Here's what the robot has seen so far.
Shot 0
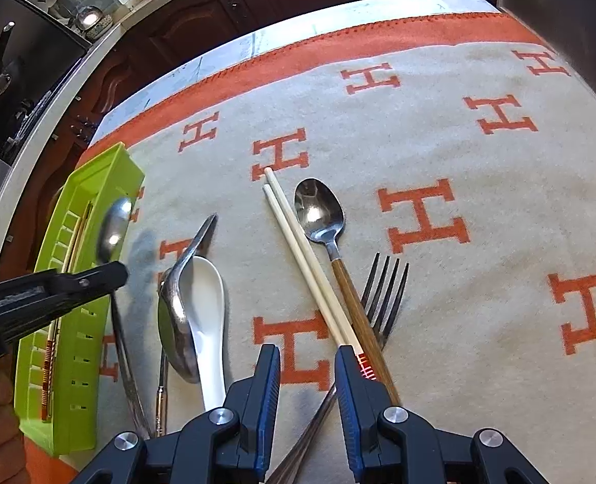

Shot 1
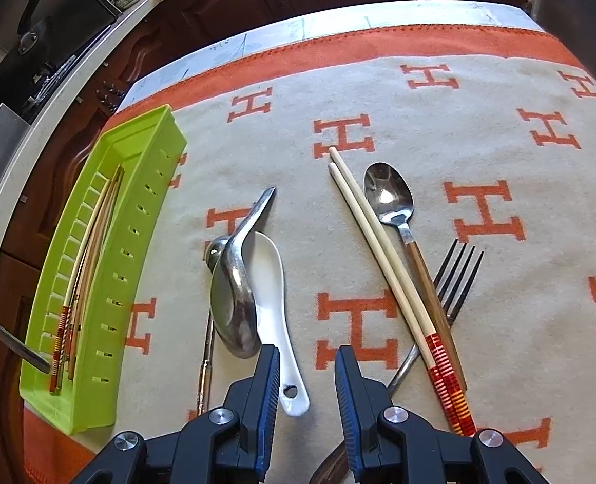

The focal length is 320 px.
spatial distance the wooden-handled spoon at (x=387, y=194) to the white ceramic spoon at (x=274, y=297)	9 centimeters
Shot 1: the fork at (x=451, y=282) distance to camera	16 centimeters
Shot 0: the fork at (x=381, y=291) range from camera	16 centimeters
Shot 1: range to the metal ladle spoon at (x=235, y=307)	17 centimeters
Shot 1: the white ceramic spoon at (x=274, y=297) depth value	19 centimeters
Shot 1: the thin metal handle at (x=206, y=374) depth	18 centimeters
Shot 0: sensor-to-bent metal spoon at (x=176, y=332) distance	17 centimeters
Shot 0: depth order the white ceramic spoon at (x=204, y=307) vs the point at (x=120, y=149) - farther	The point at (x=120, y=149)
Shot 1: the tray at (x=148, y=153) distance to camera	25 centimeters
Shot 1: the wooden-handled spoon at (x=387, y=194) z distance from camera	19 centimeters
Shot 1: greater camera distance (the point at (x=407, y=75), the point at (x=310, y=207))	The point at (x=407, y=75)
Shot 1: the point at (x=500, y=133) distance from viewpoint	19 centimeters
